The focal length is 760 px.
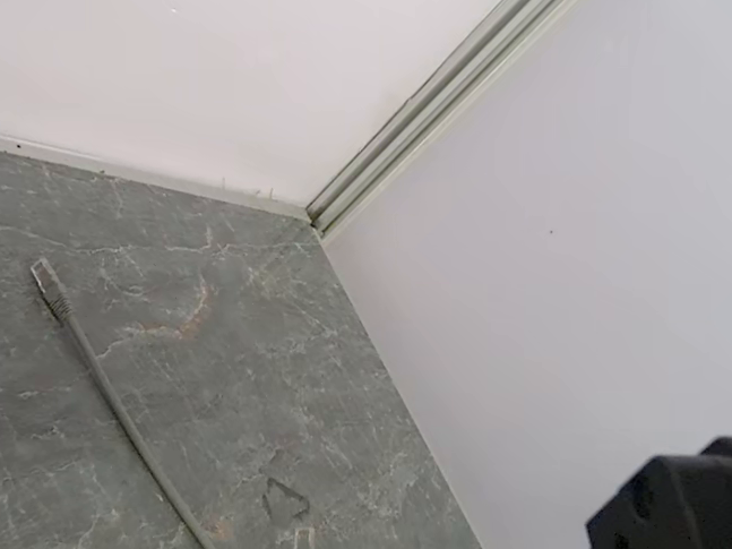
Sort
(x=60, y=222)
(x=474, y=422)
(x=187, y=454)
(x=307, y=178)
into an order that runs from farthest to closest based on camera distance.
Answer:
(x=307, y=178)
(x=474, y=422)
(x=60, y=222)
(x=187, y=454)

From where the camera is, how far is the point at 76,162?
1.998ft

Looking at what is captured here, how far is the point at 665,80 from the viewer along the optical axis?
2.461ft

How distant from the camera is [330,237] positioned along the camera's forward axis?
0.924 metres

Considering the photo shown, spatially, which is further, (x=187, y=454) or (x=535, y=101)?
(x=535, y=101)

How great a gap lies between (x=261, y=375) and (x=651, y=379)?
355mm

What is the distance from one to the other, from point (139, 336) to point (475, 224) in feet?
1.351

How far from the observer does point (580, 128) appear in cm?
78.6

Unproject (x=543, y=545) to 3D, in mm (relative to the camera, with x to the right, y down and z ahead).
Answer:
(165, 245, 766)

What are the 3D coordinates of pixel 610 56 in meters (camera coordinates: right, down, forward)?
(0.223, -0.192, 0.778)

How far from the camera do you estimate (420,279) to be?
0.857m

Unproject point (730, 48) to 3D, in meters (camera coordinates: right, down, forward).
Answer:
(0.306, -0.181, 0.725)

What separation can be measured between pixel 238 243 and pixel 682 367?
410mm

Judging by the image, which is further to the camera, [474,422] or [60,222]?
[474,422]

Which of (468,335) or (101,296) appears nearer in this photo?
(101,296)

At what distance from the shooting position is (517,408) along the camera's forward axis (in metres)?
0.792

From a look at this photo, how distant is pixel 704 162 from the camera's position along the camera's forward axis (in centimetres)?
72.8

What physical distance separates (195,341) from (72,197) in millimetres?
144

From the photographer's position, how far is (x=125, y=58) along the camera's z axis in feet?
1.949

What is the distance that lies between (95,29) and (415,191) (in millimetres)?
414

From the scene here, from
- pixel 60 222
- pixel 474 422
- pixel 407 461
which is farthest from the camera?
pixel 474 422

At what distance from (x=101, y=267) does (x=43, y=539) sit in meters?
0.219

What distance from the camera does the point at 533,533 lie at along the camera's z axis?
77.1 cm
